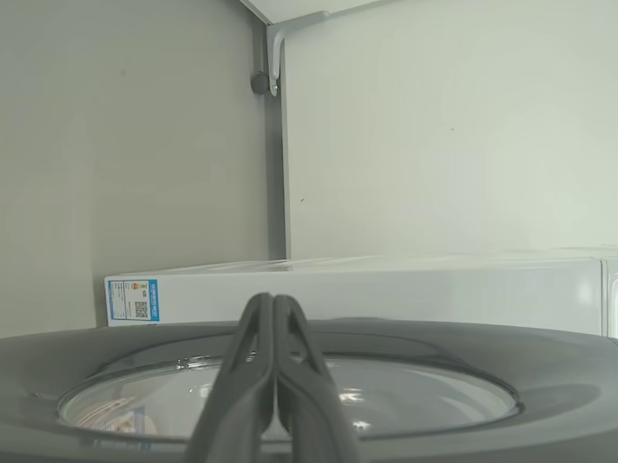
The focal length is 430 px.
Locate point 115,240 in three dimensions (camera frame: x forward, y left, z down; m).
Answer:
(0.681, 0.318, 0.014)

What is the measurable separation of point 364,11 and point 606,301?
0.839 meters

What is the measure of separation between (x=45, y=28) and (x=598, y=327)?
31.39 inches

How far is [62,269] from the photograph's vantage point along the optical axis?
0.584 m

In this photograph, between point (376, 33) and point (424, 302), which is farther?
point (376, 33)

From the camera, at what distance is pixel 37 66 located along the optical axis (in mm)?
592

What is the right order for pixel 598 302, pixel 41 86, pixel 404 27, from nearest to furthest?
pixel 598 302 < pixel 41 86 < pixel 404 27

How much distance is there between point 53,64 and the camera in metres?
0.608

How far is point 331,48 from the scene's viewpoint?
1.051 metres

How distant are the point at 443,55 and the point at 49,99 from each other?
78.0 centimetres

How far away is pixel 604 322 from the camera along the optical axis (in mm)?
436

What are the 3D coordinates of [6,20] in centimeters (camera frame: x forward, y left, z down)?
(54.9, 40.8, -28.9)

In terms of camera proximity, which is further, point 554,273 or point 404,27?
point 404,27

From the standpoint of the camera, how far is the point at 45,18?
1.982 feet

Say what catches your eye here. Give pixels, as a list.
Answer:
- corner bracket (276, 33)

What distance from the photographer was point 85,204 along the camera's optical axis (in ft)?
2.080

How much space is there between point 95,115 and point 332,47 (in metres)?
0.603

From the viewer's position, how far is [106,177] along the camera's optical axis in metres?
0.692
